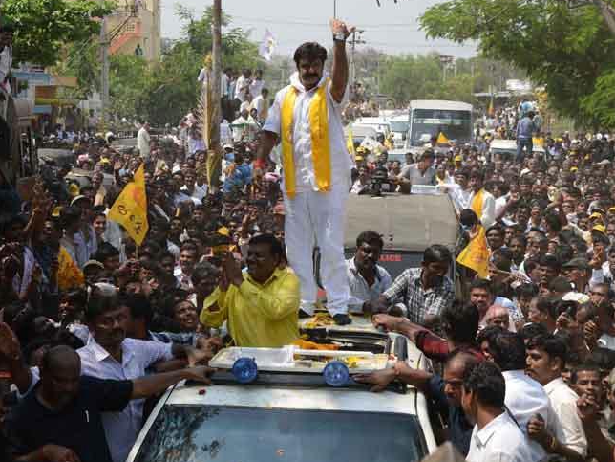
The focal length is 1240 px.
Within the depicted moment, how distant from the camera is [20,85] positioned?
18.7 m

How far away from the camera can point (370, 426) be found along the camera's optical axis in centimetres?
484

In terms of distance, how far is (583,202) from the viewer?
18701 mm

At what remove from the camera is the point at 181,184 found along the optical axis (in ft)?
66.4

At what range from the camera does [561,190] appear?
788 inches

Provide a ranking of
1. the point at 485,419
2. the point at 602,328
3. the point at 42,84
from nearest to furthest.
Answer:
the point at 485,419 < the point at 602,328 < the point at 42,84

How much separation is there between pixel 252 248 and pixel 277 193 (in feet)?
41.8

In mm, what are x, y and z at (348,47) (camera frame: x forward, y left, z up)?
(7372, -243, 1097)

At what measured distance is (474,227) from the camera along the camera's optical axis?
12.7 meters

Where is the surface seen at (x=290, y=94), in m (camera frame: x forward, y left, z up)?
(7.44, 0.10, 0.82)

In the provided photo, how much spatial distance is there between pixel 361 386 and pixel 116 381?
107 cm

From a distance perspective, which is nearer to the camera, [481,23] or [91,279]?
[91,279]

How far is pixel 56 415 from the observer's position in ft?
16.9

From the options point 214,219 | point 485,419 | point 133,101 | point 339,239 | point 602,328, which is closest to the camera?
point 485,419

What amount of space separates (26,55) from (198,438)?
27412 mm

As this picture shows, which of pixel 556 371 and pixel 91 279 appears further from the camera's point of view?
pixel 91 279

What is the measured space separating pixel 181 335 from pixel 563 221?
9.34m

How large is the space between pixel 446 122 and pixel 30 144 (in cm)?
2404

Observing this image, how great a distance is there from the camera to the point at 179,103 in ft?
199

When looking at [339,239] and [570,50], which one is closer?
[339,239]

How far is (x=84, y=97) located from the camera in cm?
5803

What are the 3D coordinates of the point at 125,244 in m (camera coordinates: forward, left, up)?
(13.96, 2.05, -0.15)

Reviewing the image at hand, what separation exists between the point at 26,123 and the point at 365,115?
50.0m
